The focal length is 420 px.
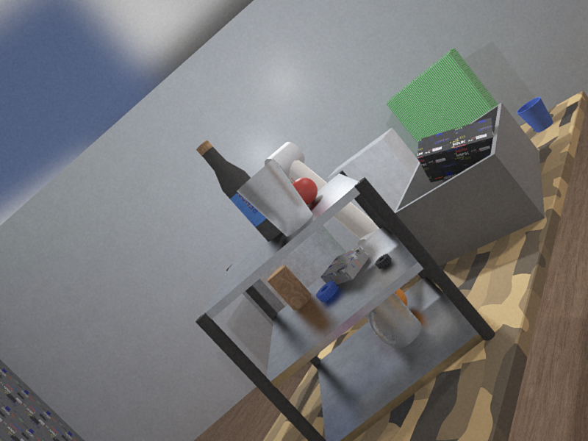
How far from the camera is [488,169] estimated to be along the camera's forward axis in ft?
2.784

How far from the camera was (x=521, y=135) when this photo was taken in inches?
42.70

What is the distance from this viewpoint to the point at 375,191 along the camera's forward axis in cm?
63.9

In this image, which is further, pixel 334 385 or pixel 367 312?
pixel 334 385

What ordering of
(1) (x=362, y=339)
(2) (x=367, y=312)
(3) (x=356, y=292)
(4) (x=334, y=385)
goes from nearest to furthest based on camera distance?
(2) (x=367, y=312)
(3) (x=356, y=292)
(4) (x=334, y=385)
(1) (x=362, y=339)

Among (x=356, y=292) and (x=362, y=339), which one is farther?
(x=362, y=339)

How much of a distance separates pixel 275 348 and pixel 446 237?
46.5 centimetres

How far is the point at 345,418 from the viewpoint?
2.467 ft

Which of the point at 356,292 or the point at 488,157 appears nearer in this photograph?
the point at 356,292

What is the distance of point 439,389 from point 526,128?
1.032 metres

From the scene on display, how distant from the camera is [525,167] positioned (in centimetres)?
94.6

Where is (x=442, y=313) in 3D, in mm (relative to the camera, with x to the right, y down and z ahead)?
(285, 179, 804)

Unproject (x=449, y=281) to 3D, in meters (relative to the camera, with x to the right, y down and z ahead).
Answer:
(0.245, 0.096, 0.659)

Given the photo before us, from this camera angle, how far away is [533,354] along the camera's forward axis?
1819 millimetres

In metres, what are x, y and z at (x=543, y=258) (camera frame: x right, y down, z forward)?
(0.455, 0.069, 0.763)

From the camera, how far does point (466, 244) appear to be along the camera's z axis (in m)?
0.950

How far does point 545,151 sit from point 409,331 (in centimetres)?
66.9

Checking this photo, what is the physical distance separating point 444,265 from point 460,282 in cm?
11.6

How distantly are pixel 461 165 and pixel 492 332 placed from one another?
465mm

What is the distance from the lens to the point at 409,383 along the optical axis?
0.703m

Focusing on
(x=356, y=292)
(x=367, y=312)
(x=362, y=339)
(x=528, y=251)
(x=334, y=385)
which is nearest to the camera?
(x=367, y=312)

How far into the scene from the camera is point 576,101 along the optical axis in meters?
1.236

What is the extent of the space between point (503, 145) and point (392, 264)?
416mm
